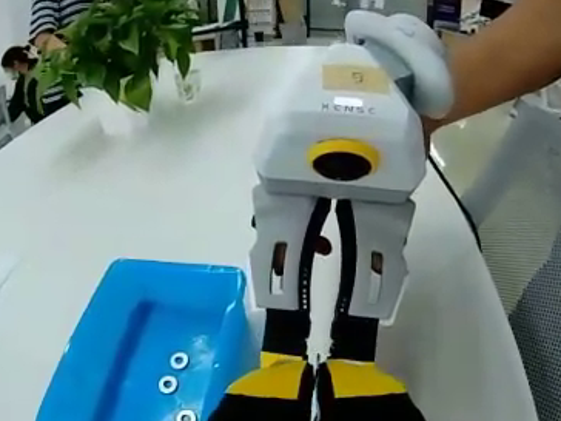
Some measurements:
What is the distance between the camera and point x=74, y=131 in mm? 731 millimetres.
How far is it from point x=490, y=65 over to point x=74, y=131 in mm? 899 millimetres.
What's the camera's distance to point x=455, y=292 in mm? 268 millimetres.
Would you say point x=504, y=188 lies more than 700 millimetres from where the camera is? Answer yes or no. No.
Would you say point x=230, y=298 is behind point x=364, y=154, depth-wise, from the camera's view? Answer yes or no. Yes.
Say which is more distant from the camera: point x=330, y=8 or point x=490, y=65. Point x=330, y=8.
